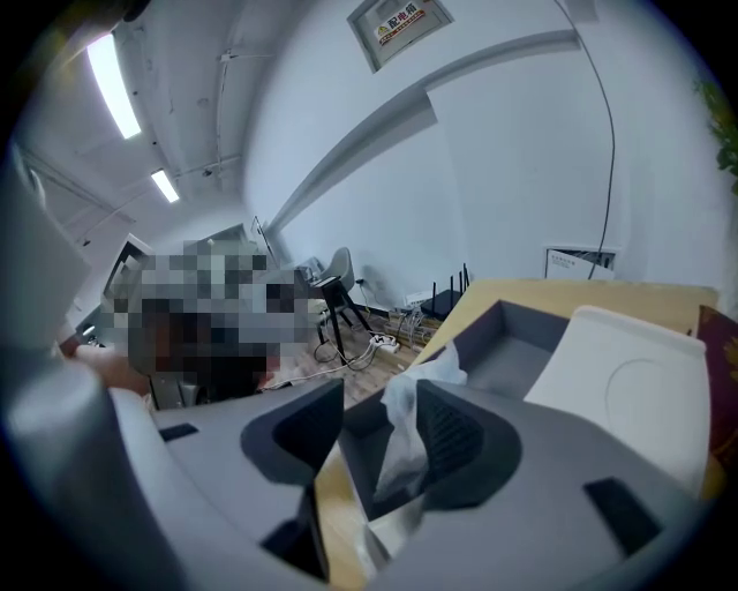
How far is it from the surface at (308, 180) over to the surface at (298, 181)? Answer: Approx. 0.13 metres.
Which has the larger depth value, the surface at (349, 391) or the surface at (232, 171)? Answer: The surface at (232, 171).
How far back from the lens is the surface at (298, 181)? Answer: Approx. 1.43 metres.
